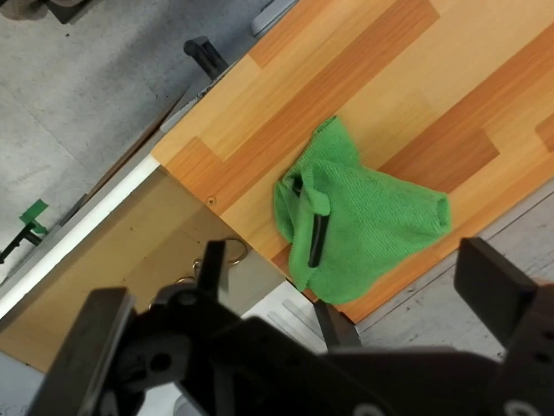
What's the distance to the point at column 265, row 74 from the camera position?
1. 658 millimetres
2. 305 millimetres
2
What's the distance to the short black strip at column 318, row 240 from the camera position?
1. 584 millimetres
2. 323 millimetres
2
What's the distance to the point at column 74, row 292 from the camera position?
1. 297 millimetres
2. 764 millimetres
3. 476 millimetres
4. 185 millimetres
3
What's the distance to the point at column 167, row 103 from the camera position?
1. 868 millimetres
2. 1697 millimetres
1
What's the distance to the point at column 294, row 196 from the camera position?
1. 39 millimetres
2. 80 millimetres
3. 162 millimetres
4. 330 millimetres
4
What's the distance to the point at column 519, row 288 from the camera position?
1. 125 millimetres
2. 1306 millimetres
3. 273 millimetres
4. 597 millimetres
1
